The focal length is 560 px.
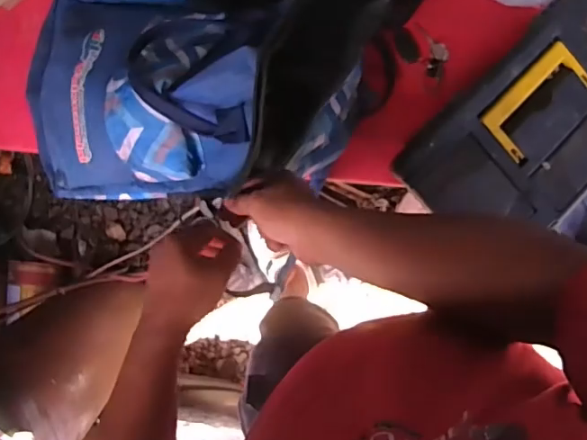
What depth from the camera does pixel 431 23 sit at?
2.547ft

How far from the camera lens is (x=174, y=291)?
1.731ft

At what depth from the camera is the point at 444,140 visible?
2.007 feet

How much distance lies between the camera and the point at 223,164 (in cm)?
60.2

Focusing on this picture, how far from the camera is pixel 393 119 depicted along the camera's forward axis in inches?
30.34

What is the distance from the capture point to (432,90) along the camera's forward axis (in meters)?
0.779

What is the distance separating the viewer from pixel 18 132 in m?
0.767

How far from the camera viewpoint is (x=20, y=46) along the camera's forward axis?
2.514 feet
